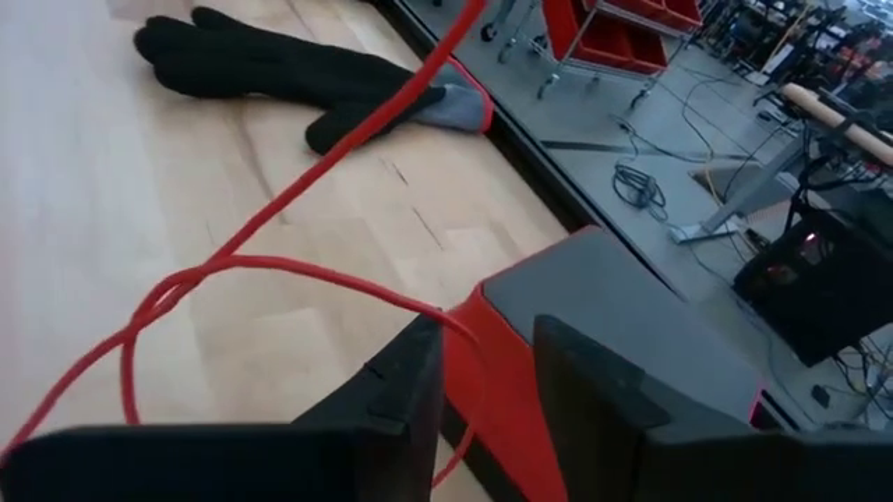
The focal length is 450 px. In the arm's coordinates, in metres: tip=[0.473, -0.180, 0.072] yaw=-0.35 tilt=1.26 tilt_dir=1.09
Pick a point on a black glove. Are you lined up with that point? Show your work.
Black glove: at (218, 60)
Going straight down, the gripper lands at: (403, 460)
Offset right in the picture: about -0.130 m
Offset up in the picture: about 0.181 m
Picture right, in the arm's axes = (cos(yaw), sin(yaw)) = (cos(-0.35), sin(-0.35)) = (0.939, -0.343)
Picture up, in the arm's axes = (-sin(yaw), cos(yaw)) = (0.343, 0.939)
Move = offset right * picture right + offset up * picture up = -0.130 * (0.939, -0.343) + 0.181 * (0.343, 0.939) = (-0.060, 0.215) m
Target = tip + move = (0.473, -0.180) + (-0.060, 0.215) = (0.413, 0.035) m
Distance to move = sqrt((-0.060)^2 + 0.215^2) = 0.223 m
Lined up (within 0.02 m)? 0.223 >= 0.02, so no
